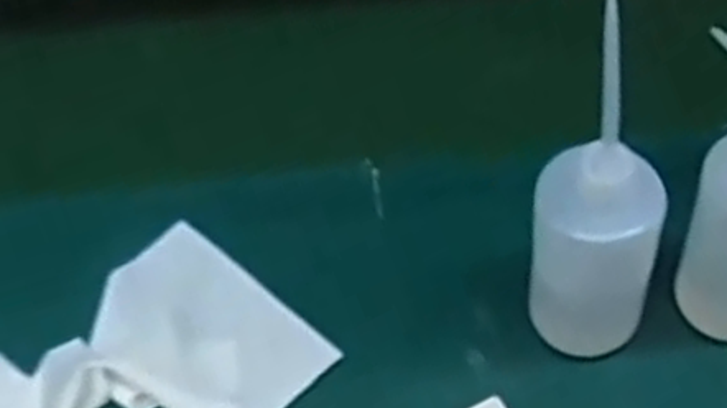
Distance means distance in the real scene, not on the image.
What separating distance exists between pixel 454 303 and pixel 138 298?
0.680 ft

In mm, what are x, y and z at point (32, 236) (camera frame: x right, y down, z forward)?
(-222, 24, 817)

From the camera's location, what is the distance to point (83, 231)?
2.686 ft

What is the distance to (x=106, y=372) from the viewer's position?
73.6 cm

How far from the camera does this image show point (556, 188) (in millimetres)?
625

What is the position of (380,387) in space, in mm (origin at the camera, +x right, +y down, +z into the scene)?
(11, 118, 727)

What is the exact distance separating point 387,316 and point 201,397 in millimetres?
129

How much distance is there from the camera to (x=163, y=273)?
788mm

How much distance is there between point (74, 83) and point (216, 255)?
19.3cm

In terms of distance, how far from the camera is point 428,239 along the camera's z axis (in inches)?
30.86

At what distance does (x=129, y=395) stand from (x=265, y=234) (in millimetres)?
147

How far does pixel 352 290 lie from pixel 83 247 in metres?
0.188

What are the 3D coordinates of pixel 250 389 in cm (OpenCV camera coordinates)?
(-7.1, 11.8, 73.1)

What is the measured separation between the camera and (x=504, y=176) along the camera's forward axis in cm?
80.0

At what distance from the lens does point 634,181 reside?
60.8 cm

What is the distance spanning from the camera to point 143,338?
753 millimetres

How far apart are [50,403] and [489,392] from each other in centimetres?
26.9

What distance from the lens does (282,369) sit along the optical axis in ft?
2.426
